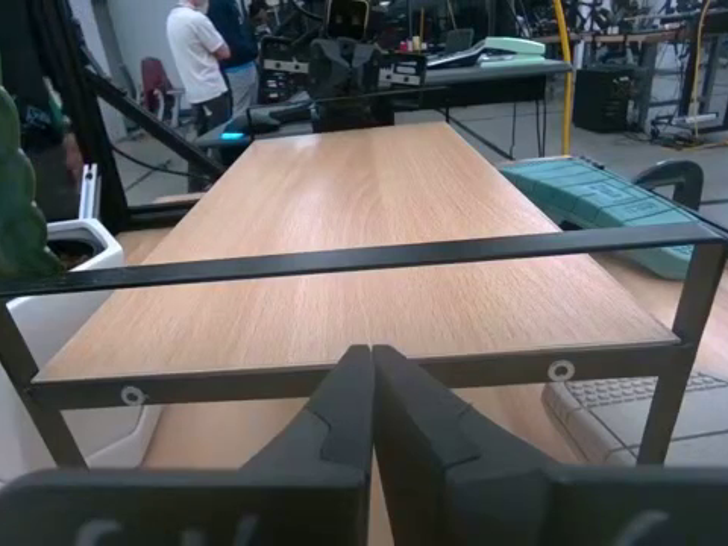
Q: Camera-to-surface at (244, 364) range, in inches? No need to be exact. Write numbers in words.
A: Six inches
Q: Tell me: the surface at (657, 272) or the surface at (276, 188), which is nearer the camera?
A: The surface at (276, 188)
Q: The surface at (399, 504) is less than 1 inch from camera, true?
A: No
